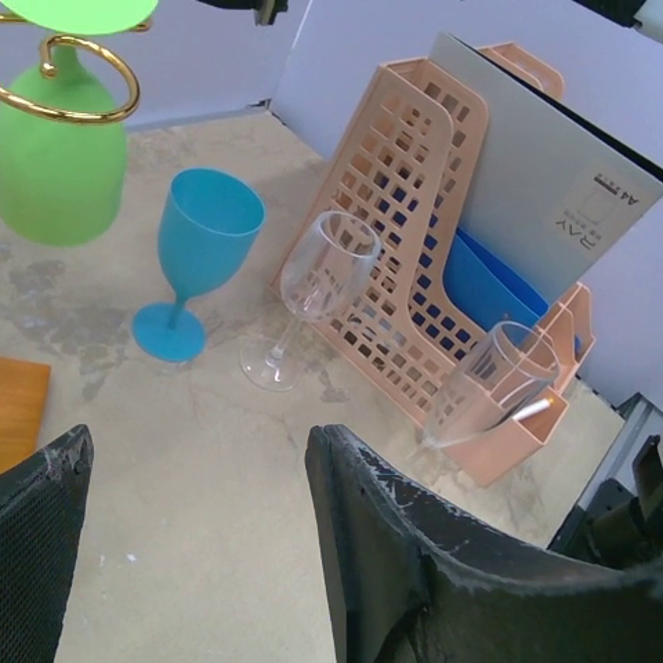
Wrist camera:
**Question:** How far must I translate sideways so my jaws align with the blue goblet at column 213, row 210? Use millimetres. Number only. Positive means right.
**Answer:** -19

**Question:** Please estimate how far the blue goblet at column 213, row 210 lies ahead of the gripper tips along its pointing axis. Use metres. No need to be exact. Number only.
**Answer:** 0.34

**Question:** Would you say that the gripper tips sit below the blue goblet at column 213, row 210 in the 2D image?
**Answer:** yes

